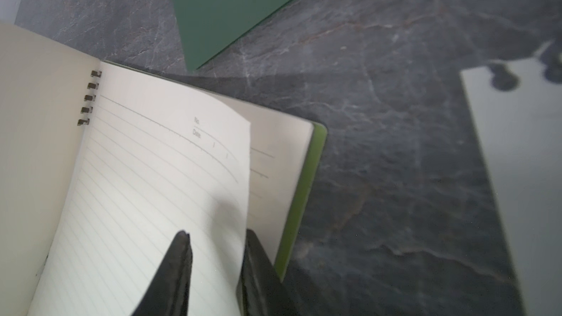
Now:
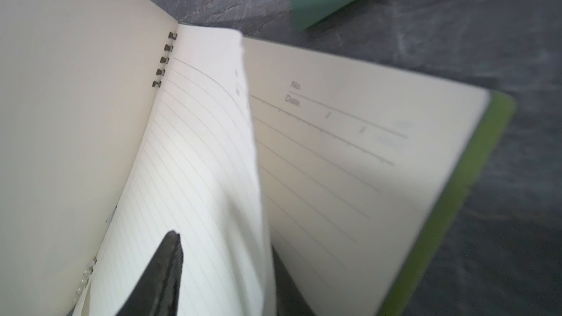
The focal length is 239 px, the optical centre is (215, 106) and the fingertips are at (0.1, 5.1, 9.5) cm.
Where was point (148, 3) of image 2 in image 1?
[67, 49]
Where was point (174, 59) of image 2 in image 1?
[101, 96]
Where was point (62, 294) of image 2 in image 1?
out of view
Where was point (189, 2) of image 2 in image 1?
[107, 45]
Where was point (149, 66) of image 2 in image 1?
[73, 106]
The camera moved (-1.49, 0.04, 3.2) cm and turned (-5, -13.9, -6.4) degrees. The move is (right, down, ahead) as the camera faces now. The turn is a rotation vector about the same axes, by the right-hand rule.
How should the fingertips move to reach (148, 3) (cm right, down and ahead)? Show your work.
Same point in image 1: (67, 49)
Lens distortion: small, but non-square pixels can throw off triangulation
Estimated depth ≈ 15.8 cm
Right of the camera ≈ -4.4 cm
Down from the camera ≈ -6.3 cm
From the fingertips = (right, down, depth) − fingertips = (-4.4, -6.3, 15.8) − (0.1, 5.1, 9.5) = (-4.5, -11.4, 6.3) cm
Between the fingers? no
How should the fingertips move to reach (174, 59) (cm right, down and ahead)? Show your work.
Same point in image 1: (101, 96)
Lens distortion: small
Corrected for the turn = (101, 96) rotated by (5, 13.9, 6.4) degrees = (168, 68)
Parallax in y = 68 − 59 = 9 px, too small to triangulate
Estimated depth ≈ 18.2 cm
Right of the camera ≈ -3.1 cm
Down from the camera ≈ -3.3 cm
From the fingertips = (right, down, depth) − fingertips = (-3.1, -3.3, 18.2) − (0.1, 5.1, 9.5) = (-3.2, -8.4, 8.7) cm
Between the fingers? no
